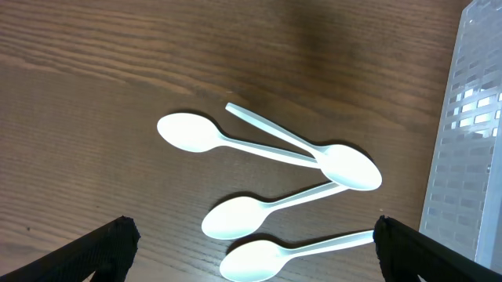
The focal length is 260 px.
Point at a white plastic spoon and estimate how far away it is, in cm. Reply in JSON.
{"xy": [185, 128], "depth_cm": 25.9}
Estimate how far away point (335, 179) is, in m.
0.247
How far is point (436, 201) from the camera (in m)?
0.227
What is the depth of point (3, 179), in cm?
27.5
